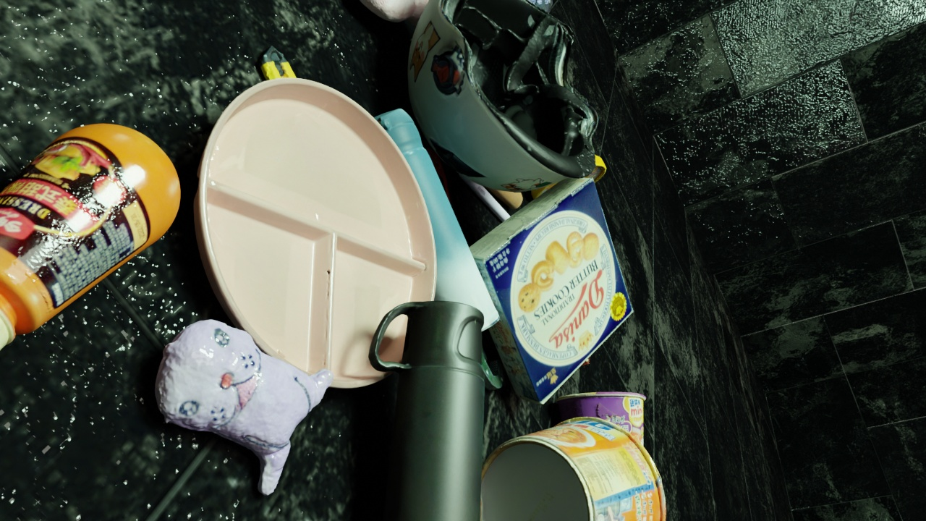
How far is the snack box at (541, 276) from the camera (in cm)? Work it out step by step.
Opposite edges: (590, 179), (539, 402)
Actual span across the line of sight ≈ 25.0 cm
Span in pixels = √((590 - 539)² + (402 - 179)²) = 229 px
Focal length ≈ 660 px
Distance from the camera = focal length · actual span / span in pixels = 660 · 25.0 / 229 = 72.1 cm
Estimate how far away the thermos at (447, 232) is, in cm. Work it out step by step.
Opposite edges: (390, 111), (483, 329)
Actual span across the line of sight ≈ 22.2 cm
Span in pixels = √((483 - 390)² + (329 - 111)²) = 237 px
Distance from the camera = focal length · actual span / span in pixels = 660 · 22.2 / 237 = 61.8 cm
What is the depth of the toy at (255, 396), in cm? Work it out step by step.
Opposite edges: (165, 347), (302, 419)
Actual span across the line of sight ≈ 9.0 cm
Span in pixels = √((302 - 165)² + (419 - 347)²) = 155 px
Distance from the camera = focal length · actual span / span in pixels = 660 · 9.0 / 155 = 38.3 cm
